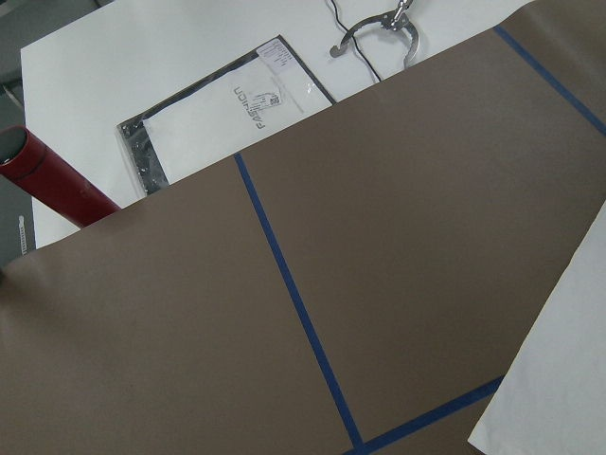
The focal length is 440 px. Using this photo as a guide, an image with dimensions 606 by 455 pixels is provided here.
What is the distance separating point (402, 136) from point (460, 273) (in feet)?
0.644

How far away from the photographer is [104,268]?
579 mm

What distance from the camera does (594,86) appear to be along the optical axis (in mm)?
534

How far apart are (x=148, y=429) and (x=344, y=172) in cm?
37.1

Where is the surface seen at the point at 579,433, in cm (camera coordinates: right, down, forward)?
(24.2, 17.8, 38.3)

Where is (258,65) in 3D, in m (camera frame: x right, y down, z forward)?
(-0.084, -0.310, 0.833)

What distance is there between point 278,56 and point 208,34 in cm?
18.4

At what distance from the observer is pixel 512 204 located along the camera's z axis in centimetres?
49.1

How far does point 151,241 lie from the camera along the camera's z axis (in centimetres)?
58.1

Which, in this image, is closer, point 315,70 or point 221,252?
point 221,252

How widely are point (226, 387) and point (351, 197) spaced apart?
0.261 meters

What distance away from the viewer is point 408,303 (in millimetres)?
469

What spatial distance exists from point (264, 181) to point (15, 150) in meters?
0.314

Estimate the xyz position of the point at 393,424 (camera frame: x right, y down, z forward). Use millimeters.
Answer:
(86, 186, 421)

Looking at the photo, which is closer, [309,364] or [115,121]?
[309,364]

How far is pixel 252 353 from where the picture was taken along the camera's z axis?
48.3cm

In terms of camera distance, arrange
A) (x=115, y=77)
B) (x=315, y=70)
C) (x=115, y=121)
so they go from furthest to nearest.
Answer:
(x=115, y=77)
(x=115, y=121)
(x=315, y=70)

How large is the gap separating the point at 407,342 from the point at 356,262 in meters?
0.105

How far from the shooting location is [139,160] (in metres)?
0.794

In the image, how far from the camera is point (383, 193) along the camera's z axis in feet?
1.755

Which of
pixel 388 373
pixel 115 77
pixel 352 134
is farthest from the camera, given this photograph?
pixel 115 77

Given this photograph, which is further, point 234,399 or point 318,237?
point 318,237

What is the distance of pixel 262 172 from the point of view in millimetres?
590
